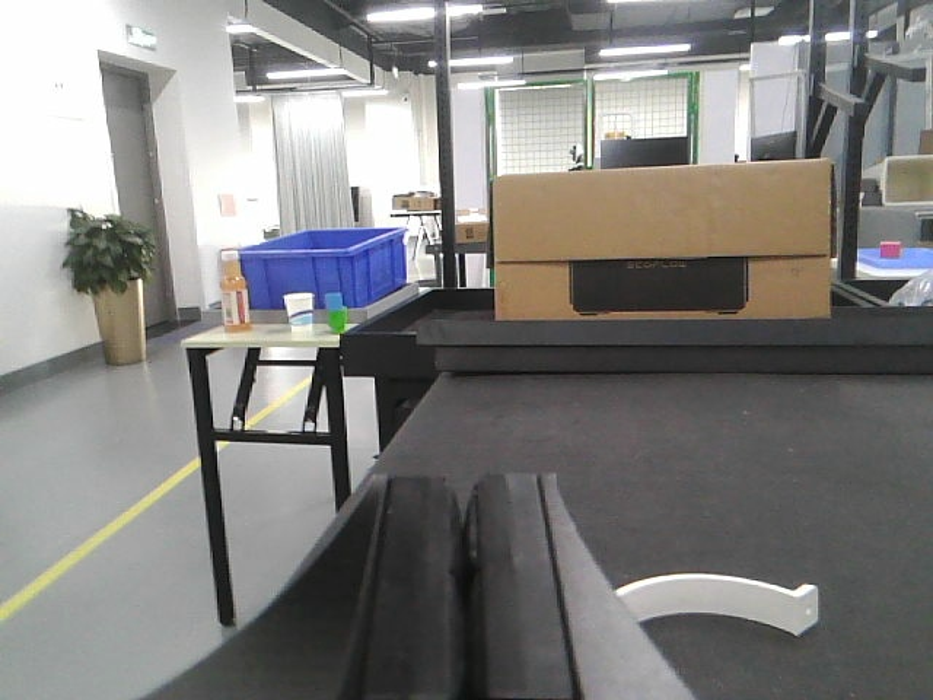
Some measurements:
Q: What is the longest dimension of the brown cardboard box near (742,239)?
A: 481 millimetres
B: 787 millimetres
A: A
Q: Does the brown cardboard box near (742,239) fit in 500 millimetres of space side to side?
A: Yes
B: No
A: A
